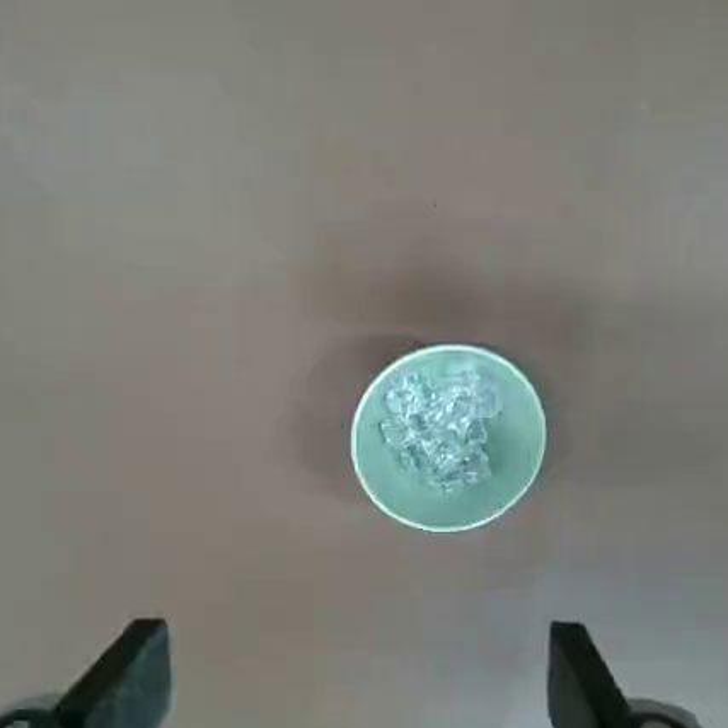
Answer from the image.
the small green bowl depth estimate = 43 cm
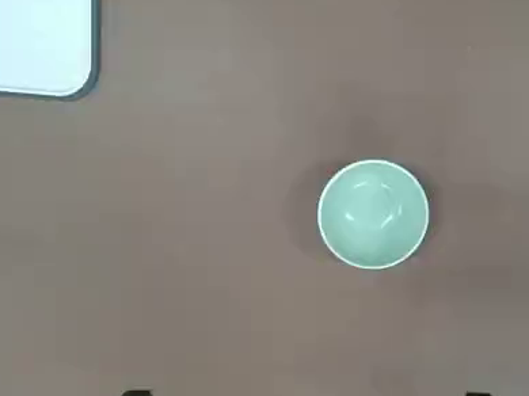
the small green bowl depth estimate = 61 cm
